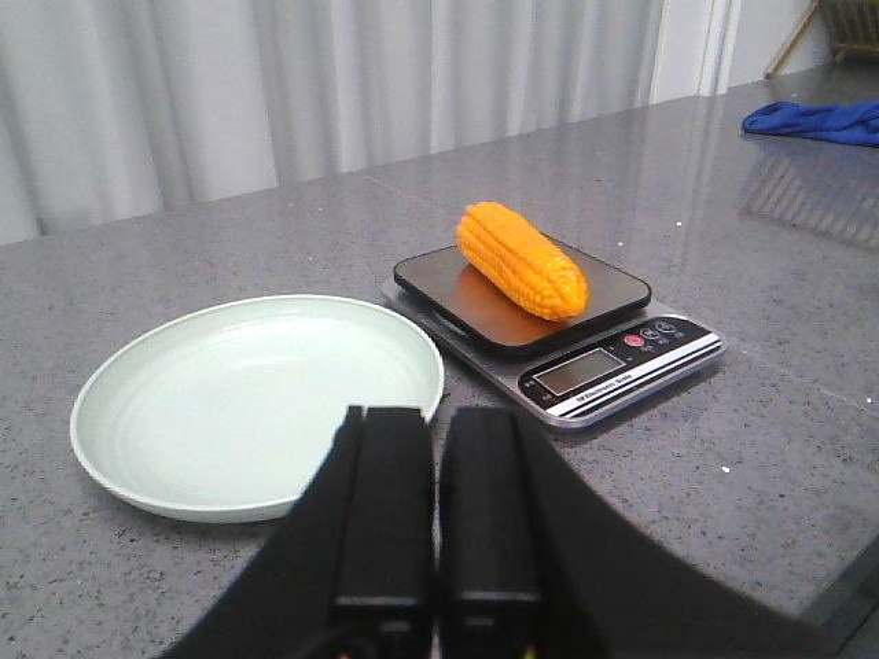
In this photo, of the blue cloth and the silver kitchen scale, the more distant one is the blue cloth.
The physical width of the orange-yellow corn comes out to 47 mm.
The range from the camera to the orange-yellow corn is 432 mm.
